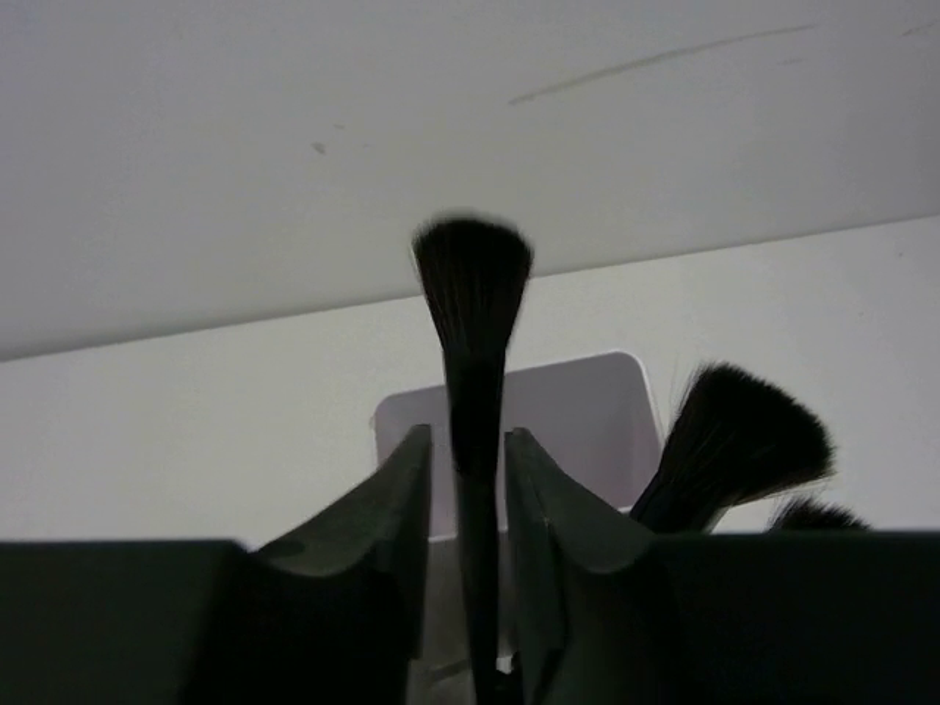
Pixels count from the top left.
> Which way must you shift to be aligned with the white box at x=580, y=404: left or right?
Right.
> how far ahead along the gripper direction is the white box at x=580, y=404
40 millimeters.
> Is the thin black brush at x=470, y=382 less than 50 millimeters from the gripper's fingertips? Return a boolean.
True
